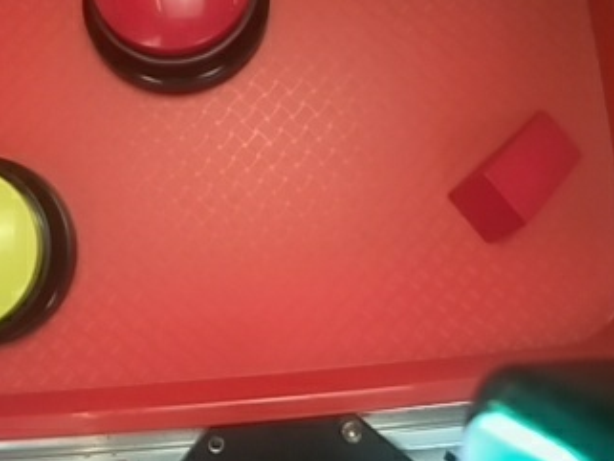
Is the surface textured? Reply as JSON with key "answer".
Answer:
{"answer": "yes"}
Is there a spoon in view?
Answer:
No, there is no spoon in view.
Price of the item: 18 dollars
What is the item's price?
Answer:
18 dollars
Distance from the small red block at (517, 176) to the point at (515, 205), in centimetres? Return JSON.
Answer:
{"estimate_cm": 1.5}
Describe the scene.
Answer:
A red textured surface with a raised rim holds a red block on the right and two domed buttons with black bases on the left, one red and one yellow-green. Below the rim are a metal rail and a black part with screws, and a blurry dark and teal object sits in the bottom right corner.
